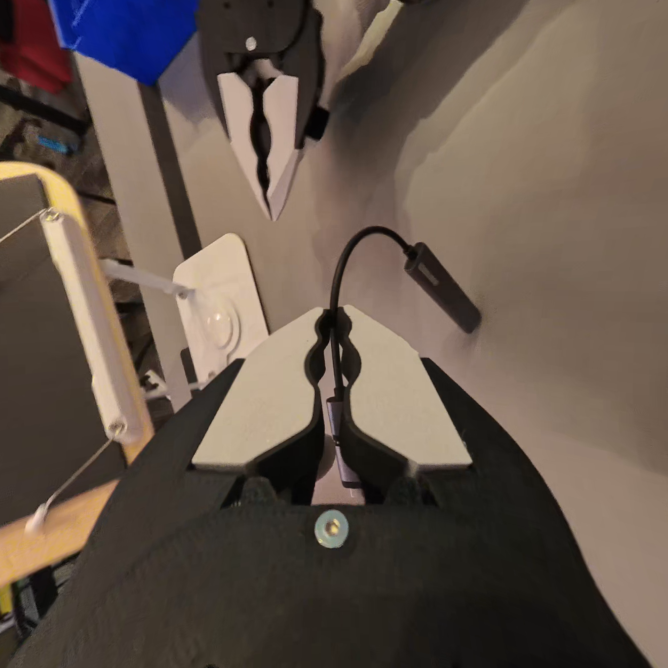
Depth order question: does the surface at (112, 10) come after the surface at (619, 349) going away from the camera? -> Yep
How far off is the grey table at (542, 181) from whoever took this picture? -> Roughly 22.1 cm
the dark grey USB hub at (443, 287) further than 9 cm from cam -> Yep
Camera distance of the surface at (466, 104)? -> Roughly 23.9 cm
